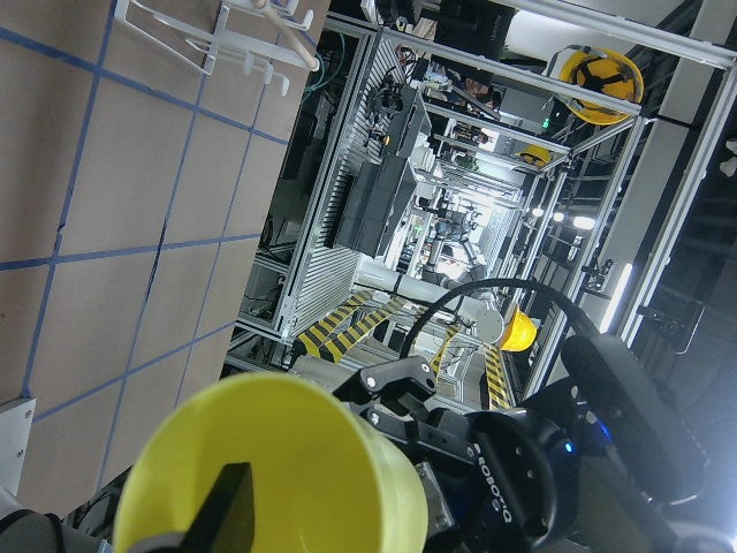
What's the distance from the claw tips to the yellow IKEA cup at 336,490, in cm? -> 2.4
